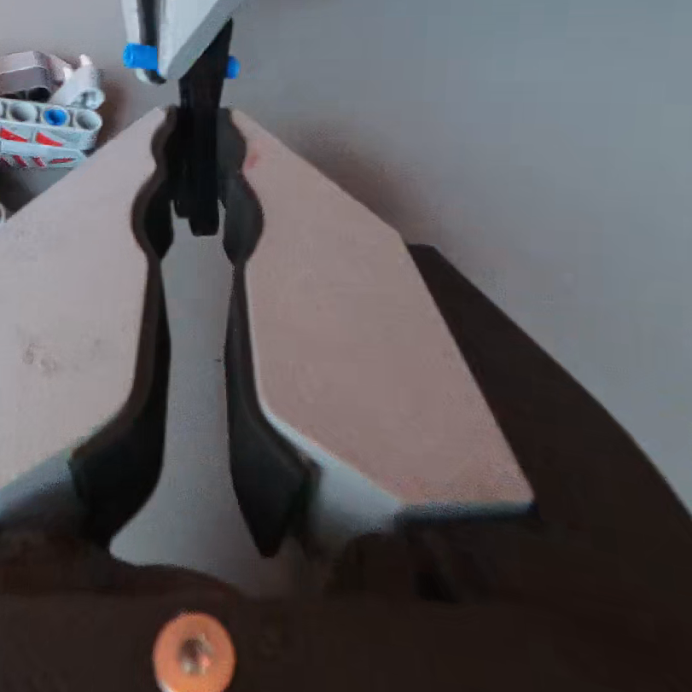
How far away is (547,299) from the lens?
0.643ft

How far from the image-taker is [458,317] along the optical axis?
90 millimetres

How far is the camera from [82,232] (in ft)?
0.30

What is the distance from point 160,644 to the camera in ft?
0.18

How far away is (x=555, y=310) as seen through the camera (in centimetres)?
19.6

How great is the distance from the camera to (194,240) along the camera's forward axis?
0.18 metres

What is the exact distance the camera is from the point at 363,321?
0.286 ft

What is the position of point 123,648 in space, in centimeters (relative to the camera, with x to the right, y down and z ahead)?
(-1.7, 2.1, 5.5)

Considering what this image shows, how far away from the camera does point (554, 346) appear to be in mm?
193

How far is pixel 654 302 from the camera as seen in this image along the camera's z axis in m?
0.20
